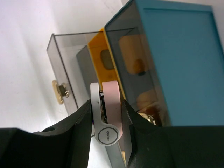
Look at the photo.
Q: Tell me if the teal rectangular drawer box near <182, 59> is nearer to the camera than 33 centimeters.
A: yes
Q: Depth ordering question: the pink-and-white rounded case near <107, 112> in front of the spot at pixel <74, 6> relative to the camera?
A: yes
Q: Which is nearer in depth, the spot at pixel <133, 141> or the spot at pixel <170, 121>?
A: spot at pixel <133, 141>
